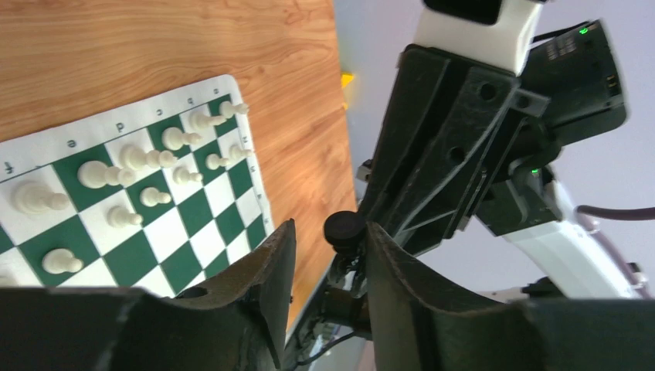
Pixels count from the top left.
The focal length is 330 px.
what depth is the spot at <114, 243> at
Depth: 9.9 in.
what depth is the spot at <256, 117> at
Depth: 16.0 in.
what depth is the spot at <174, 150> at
Depth: 11.5 in.
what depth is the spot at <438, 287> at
Depth: 3.1 in.
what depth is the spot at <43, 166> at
Depth: 8.1 in.
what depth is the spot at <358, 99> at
Depth: 29.1 in.
